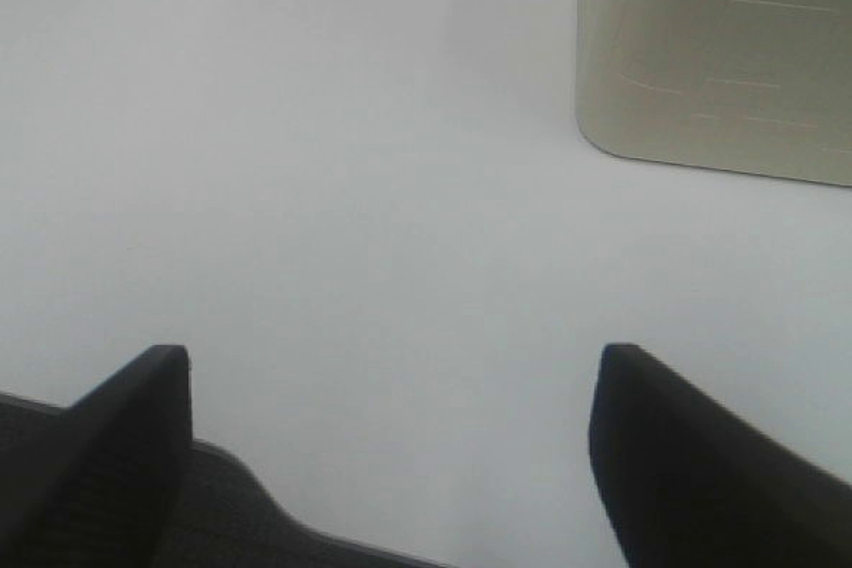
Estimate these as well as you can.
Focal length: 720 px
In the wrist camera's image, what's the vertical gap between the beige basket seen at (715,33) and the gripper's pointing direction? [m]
Up 0.029m

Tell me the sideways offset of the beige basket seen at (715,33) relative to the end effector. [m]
Right 0.152m

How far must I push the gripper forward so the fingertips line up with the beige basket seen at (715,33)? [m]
Approximately 0.233m

